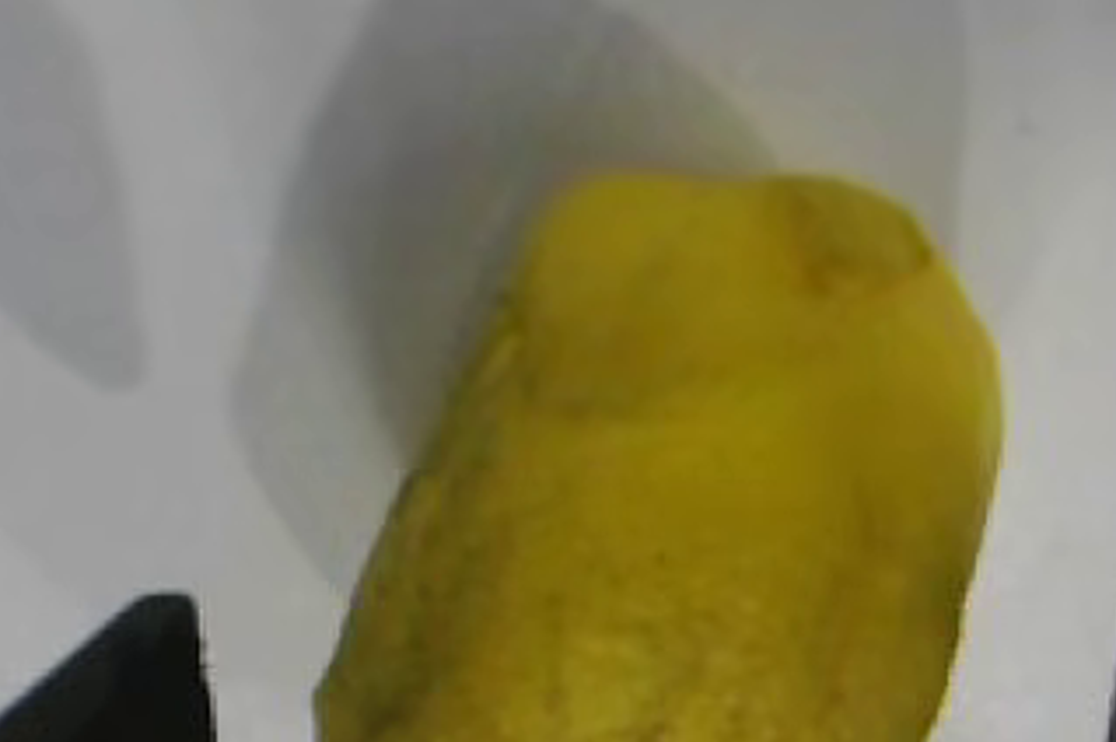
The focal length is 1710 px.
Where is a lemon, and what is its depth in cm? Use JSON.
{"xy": [662, 596], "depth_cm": 11.5}
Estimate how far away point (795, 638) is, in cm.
11.9
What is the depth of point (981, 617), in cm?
17.0
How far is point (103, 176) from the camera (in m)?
0.144
